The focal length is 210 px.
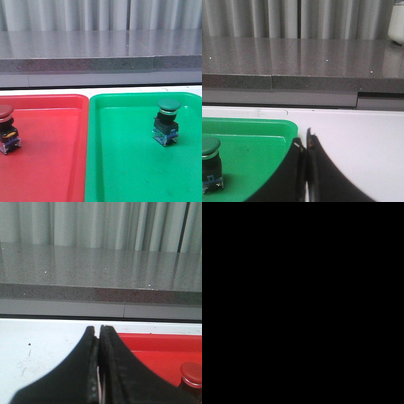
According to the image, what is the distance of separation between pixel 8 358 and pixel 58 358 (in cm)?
9.5

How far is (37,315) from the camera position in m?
0.554

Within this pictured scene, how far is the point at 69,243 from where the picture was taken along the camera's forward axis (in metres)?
0.977

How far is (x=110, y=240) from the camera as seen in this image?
0.975 metres

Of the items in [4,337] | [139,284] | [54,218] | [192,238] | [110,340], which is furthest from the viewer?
[192,238]

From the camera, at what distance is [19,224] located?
37.49 inches

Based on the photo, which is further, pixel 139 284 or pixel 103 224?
pixel 103 224

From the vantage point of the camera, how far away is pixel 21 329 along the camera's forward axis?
0.492 meters

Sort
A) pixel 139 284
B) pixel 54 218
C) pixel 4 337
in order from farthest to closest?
pixel 54 218, pixel 139 284, pixel 4 337

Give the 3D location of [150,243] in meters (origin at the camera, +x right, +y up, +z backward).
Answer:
(0.245, 0.295, -1.014)

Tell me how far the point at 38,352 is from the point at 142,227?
2.513 ft

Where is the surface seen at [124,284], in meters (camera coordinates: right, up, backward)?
(0.062, 0.048, -0.544)

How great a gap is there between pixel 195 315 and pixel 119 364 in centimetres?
55.6

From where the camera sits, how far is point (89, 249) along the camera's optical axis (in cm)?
95.9

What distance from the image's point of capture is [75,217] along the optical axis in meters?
0.942

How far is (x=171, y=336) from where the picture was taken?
17.41 inches

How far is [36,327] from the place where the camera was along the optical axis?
0.508 m

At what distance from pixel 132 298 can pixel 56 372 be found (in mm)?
475

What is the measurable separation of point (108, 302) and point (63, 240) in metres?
0.561

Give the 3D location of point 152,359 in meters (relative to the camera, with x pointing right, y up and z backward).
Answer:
(0.101, -0.111, -0.416)

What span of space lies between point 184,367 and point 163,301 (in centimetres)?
27.6

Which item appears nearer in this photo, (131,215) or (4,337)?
(4,337)
